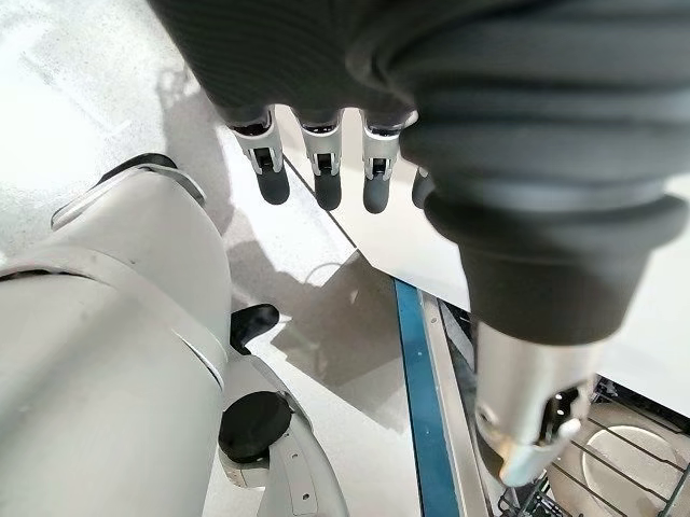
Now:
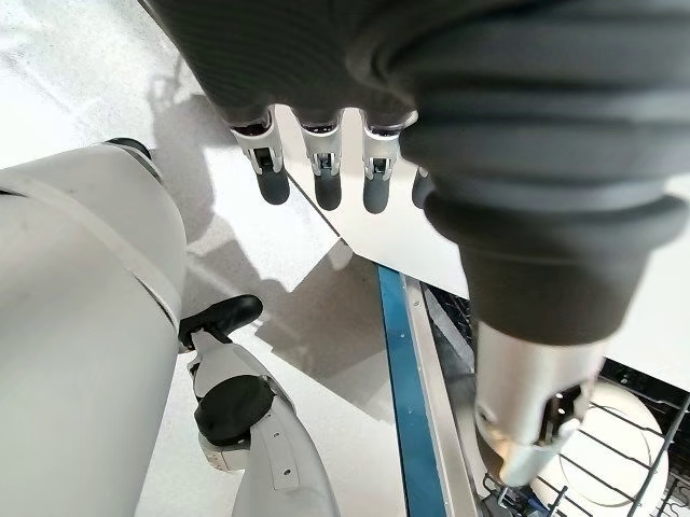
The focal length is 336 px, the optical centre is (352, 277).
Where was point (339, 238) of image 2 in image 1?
[352, 245]
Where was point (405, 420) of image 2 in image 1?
[423, 440]
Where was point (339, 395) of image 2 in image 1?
[350, 403]
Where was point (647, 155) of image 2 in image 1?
on the gripper
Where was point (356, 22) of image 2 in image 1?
on the gripper
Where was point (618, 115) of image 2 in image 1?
on the gripper
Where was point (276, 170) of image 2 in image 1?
on the gripper
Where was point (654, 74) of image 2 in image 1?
on the gripper
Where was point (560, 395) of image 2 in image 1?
on the gripper
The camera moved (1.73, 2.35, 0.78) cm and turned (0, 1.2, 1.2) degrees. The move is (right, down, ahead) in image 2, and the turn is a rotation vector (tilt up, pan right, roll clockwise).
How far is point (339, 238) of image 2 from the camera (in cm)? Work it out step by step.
In image 1: (352, 245)
Lens distortion: small
With the camera's turn undone = (352, 245) rotated by (0, -1.2, -1.2) degrees = (344, 245)
Shift in y = 245 - 238 = 7 px, too small to triangulate
Depth ≈ 72.6 cm
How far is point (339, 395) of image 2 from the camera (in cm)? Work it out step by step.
In image 1: (350, 403)
Lens distortion: small
With the camera's turn undone = (350, 403) rotated by (0, -1.2, -1.2) degrees = (346, 403)
Shift in y = 403 - 395 = 8 px, too small to triangulate
Depth ≈ 89.6 cm
